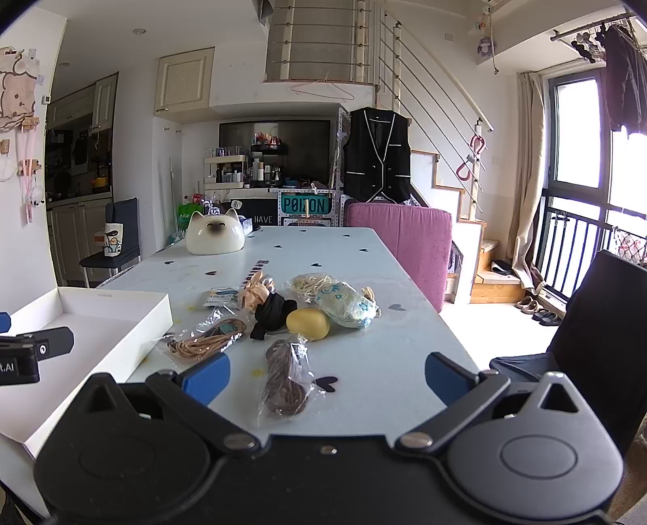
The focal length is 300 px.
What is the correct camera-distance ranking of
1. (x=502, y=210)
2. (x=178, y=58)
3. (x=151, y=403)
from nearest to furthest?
(x=151, y=403), (x=178, y=58), (x=502, y=210)

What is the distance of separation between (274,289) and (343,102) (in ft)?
5.792

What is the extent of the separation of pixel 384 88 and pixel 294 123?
2.704 ft

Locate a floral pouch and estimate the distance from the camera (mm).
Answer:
[346, 305], 413 mm

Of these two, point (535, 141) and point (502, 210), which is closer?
point (535, 141)

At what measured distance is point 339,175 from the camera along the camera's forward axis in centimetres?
200.0

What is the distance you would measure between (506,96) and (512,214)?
121.6cm

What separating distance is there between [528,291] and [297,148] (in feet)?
7.950

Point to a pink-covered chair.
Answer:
[400, 246]

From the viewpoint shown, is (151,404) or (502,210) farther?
(502,210)

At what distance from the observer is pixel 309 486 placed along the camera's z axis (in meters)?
0.044

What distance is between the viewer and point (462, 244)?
2190 mm

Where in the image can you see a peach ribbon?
(252, 292)

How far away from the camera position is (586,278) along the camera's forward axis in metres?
0.786

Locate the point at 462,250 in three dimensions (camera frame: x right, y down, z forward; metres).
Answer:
(1.047, -0.238, 2.208)

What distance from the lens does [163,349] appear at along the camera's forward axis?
0.351 metres

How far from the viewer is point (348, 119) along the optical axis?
73.31 inches

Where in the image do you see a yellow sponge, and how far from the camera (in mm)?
(308, 323), 395 mm

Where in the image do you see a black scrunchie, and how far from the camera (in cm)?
[271, 313], 41.8 cm

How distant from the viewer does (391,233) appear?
6.438ft

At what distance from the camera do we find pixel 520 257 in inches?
95.92

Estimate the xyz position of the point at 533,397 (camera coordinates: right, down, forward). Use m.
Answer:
(0.056, 0.032, 0.065)

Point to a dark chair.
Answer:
(598,323)
